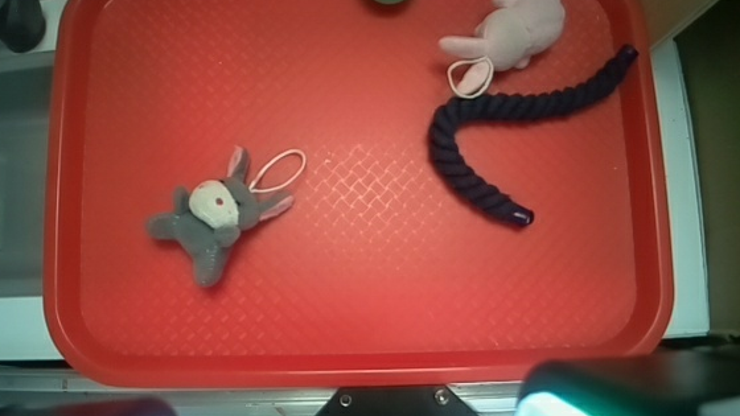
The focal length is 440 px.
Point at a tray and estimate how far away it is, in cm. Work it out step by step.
Location: (194, 54)
Edges: (49, 168), (661, 168)
Span in pixels = 661 - 49 = 612 px
Actual span ≈ 40.8 cm
Distance from the camera = focal length * actual span / span in pixels = 440 * 40.8 / 612 = 29.3 cm
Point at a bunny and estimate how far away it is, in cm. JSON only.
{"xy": [527, 24], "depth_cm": 26.5}
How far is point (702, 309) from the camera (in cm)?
29.4
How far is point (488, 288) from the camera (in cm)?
28.7
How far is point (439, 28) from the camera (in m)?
0.299
